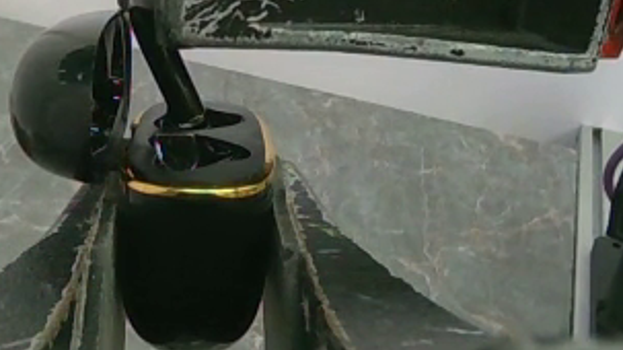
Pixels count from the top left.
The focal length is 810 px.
<question>Could a parallel gripper set to 3 cm close around the glossy earbud at (68, 97)?
a) No
b) Yes</question>
<answer>b) Yes</answer>
<question>If I'm looking through this camera, how far away is the glossy earbud at (68, 97)?
a) 31.3 cm
b) 12.8 cm
c) 20.0 cm</question>
<answer>b) 12.8 cm</answer>
